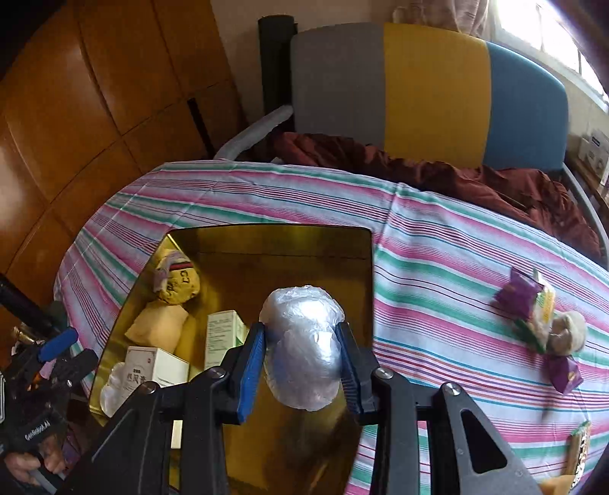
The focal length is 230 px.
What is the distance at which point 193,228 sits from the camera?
0.283 meters

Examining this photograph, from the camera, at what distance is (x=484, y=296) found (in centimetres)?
20.6

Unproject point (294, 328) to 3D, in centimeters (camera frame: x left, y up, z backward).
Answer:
(0.3, -2.9, -10.7)

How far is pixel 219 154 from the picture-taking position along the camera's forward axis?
0.608 m

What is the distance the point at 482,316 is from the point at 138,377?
1.162 ft

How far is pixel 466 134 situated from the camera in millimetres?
544

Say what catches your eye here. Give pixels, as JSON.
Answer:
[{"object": "clear plastic ball", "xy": [304, 342]}]

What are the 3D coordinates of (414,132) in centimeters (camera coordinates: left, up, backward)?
(-40.1, 46.6, -64.6)

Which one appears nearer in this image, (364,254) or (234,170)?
(364,254)

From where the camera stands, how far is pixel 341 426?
0.164 m

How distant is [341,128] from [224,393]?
0.923m

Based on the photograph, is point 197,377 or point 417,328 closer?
point 197,377

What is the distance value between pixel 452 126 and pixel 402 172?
0.495 metres

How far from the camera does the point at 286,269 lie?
0.276 m

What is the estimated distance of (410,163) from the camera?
0.351 meters

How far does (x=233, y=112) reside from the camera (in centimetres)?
109.2

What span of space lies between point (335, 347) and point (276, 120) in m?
0.864

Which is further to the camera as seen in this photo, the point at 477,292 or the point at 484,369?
the point at 477,292
